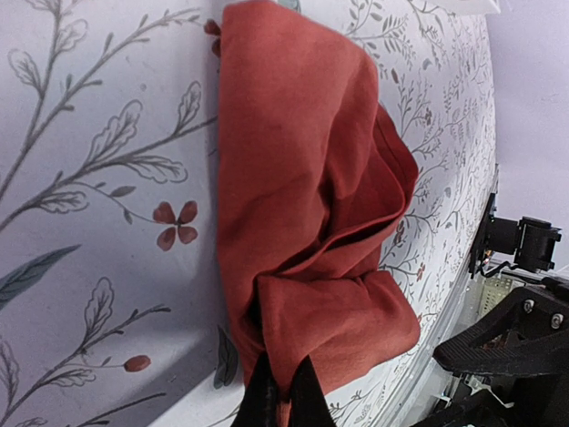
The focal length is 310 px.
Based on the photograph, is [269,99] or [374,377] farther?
[374,377]

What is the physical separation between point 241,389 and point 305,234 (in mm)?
67

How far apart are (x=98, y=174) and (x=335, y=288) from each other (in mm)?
84

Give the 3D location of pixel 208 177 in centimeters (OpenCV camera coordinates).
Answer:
(-2.1, -1.0, 8.3)

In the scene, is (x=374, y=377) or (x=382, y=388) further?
(x=382, y=388)

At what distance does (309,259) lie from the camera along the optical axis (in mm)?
100

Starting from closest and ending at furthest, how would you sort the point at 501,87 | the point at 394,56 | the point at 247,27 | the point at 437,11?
1. the point at 247,27
2. the point at 394,56
3. the point at 437,11
4. the point at 501,87

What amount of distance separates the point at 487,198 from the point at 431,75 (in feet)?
1.36

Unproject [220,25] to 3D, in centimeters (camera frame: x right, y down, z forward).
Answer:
(-1.8, -5.3, 7.6)

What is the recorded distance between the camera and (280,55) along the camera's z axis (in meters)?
0.08

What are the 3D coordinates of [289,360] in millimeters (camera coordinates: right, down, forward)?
(1, 39, 77)

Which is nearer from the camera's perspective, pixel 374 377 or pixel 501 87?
pixel 374 377

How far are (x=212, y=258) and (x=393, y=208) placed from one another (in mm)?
73

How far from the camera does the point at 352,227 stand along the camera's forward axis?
0.364 feet

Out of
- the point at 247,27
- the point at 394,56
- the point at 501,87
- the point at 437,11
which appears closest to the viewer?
the point at 247,27

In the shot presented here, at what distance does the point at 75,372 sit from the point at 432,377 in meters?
0.52

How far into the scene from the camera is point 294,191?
8.5 cm

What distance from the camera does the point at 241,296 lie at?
0.275ft

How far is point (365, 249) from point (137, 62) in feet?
0.32

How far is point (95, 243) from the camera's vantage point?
0.06 m

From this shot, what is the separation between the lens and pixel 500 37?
17.51 inches

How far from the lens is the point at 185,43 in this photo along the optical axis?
7.0 centimetres

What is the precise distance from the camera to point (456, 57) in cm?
25.0
